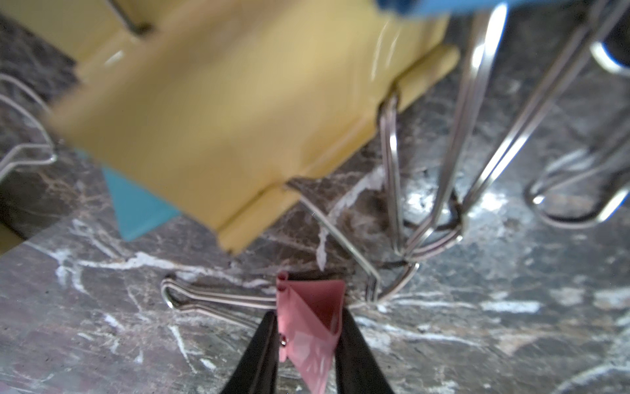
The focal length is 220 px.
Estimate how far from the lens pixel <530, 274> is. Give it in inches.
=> Approx. 2.4 in.
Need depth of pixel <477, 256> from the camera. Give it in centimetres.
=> Approx. 6.1 cm.
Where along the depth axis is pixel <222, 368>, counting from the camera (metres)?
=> Approx. 0.123 m.
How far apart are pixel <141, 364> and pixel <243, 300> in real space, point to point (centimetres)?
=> Approx. 11.8 cm.
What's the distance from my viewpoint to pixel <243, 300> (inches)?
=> Approx. 3.2 in.
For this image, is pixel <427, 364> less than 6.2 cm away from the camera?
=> Nope.
